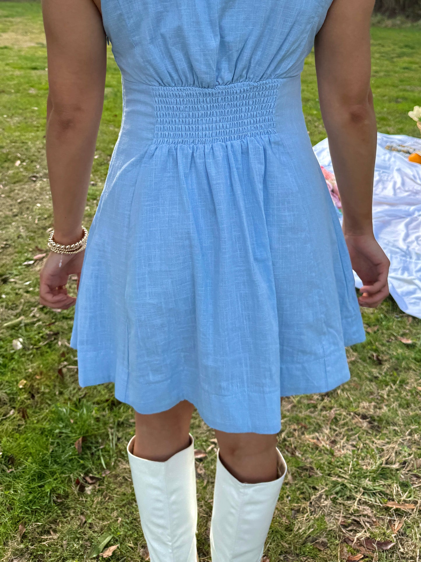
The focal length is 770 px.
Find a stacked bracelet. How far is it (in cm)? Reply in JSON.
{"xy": [68, 246], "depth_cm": 131.1}
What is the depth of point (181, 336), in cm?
119.7
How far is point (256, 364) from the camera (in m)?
1.17
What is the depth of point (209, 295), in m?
1.16
